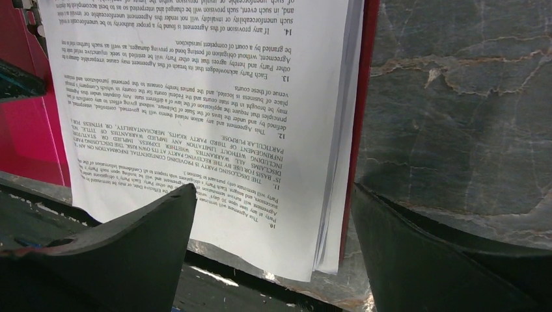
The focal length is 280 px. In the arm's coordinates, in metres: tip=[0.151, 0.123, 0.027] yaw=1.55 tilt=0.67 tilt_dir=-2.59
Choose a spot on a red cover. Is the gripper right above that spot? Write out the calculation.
Red cover: at (31, 143)
Spot straight below the gripper: (280, 181)
Offset right in the picture: about -0.247 m
Offset up in the picture: about -0.006 m (measured in the arm's xy plane; from this camera angle, the point appears above the landing spot)
Picture right, in the arm's axes = (cos(yaw), sin(yaw)) = (cos(1.55), sin(1.55)) = (0.021, 1.000)
Picture up, in the arm's axes = (-sin(yaw), cos(yaw)) = (-1.000, 0.021)
Move = offset right * picture right + offset up * picture up = -0.247 * (0.021, 1.000) + (-0.006) * (-1.000, 0.021) = (0.001, -0.247) m
Target = tip + move = (0.151, 0.123) + (0.001, -0.247) = (0.152, -0.124) m
Length of the move = sqrt(0.001^2 + (-0.247)^2) = 0.247 m
Lined up (within 0.02 m)? 0.247 >= 0.02, so no
